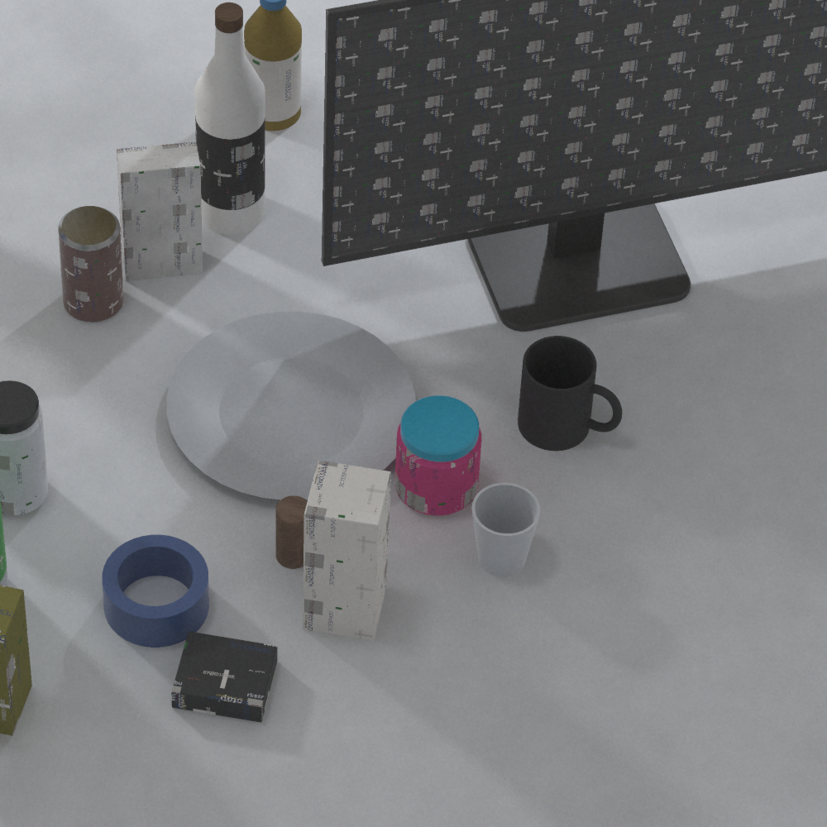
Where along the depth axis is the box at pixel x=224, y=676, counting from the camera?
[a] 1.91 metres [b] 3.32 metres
b
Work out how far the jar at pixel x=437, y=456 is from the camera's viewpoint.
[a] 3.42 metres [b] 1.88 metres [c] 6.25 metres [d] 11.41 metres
a
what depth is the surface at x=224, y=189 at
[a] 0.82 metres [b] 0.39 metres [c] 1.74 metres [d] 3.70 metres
d
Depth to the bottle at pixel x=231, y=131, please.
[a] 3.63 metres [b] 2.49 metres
a
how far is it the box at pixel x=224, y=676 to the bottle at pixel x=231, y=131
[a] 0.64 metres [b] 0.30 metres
a
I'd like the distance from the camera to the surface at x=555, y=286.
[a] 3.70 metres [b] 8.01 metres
a
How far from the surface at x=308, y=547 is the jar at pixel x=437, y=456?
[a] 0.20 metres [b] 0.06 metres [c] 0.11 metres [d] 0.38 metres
a
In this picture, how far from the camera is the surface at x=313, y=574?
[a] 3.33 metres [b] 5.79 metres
a
